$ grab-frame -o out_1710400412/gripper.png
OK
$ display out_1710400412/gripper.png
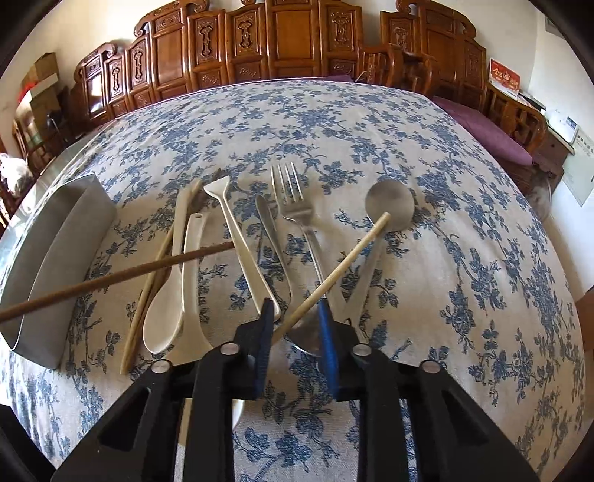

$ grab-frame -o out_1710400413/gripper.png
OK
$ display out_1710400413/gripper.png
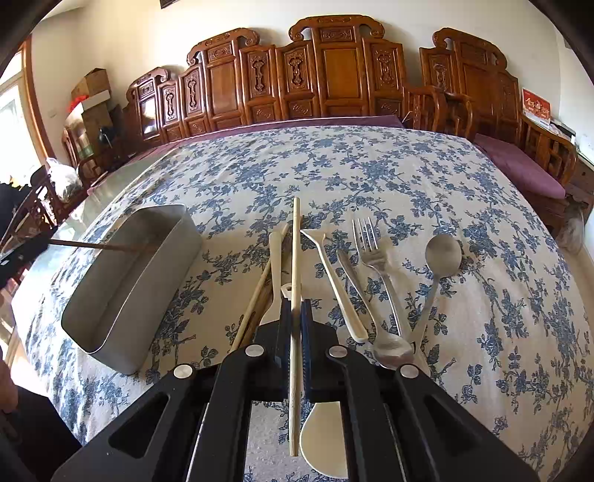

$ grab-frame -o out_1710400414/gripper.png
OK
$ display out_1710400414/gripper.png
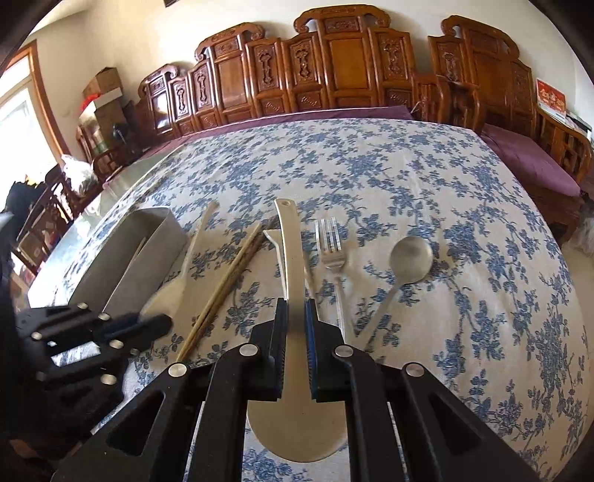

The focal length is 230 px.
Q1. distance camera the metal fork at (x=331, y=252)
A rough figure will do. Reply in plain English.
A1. The camera is 24 cm from the metal fork at (x=331, y=252).

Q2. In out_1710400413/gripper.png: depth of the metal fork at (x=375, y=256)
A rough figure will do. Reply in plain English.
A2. Somewhere near 23 cm.

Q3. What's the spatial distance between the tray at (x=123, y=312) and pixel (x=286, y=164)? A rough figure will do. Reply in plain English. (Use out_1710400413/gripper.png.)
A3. It's about 36 cm.

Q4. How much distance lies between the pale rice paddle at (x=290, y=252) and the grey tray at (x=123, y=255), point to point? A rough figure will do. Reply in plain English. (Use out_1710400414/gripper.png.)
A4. They're about 32 cm apart.

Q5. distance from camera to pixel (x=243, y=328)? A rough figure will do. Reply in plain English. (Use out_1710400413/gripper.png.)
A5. Pixel (x=243, y=328) sits about 19 cm away.

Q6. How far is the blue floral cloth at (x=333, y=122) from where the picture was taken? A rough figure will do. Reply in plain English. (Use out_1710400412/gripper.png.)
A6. 29 cm.

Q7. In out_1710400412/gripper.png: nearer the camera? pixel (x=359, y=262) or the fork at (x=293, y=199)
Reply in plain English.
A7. Closer: pixel (x=359, y=262)

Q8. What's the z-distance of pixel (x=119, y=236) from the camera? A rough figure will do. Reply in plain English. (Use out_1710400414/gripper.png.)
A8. Depth: 29 cm.

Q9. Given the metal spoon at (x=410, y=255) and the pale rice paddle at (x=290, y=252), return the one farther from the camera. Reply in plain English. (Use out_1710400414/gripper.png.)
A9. The metal spoon is deeper.

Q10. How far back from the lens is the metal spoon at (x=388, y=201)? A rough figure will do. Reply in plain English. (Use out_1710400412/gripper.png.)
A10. Somewhere near 17 cm.

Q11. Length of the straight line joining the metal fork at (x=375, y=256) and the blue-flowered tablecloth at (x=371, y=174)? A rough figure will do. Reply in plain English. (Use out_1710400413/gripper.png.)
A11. Around 18 cm.

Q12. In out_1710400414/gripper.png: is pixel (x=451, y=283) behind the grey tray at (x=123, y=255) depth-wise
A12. no

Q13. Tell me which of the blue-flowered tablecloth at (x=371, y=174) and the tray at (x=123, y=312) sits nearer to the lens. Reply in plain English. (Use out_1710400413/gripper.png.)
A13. That's the tray.

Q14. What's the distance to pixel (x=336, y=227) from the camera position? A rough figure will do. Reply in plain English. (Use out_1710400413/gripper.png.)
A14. 27 cm from the camera.

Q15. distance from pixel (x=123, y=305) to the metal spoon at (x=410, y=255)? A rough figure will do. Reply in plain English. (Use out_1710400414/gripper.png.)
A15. They're about 31 cm apart.

